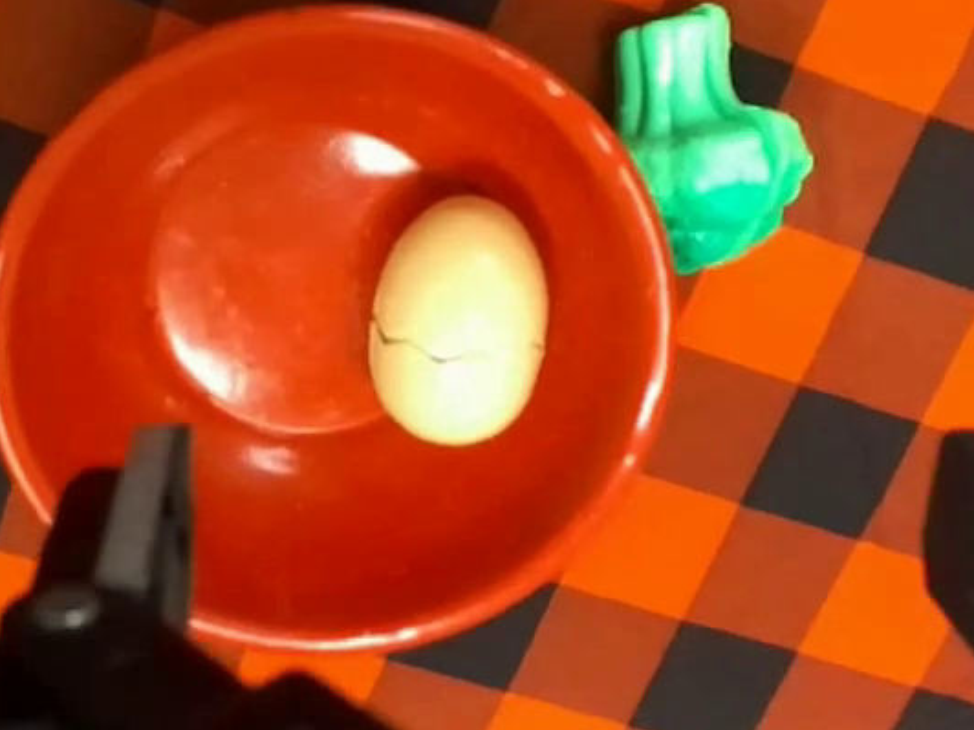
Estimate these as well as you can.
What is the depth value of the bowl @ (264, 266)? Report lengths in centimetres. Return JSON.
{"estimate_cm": 36.6}

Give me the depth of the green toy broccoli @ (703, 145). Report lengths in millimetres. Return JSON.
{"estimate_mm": 313}

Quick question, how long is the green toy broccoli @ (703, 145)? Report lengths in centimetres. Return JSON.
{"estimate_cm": 6.0}

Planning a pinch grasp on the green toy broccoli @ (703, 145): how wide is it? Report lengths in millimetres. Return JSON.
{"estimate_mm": 33}

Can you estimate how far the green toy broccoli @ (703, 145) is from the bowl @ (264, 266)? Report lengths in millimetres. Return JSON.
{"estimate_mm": 120}

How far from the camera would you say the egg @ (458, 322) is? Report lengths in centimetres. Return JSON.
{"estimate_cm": 32.9}

